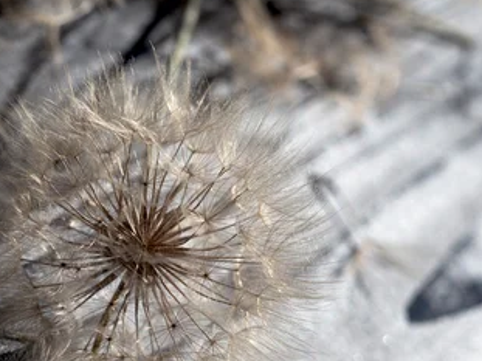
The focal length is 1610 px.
The dandelion stem seen at (186, 27) lies at roughly 247 millimetres from the camera.
The estimated distance from the dandelion seed seen at (148, 245) to the dandelion stem seen at (186, 27) is 57 millimetres.
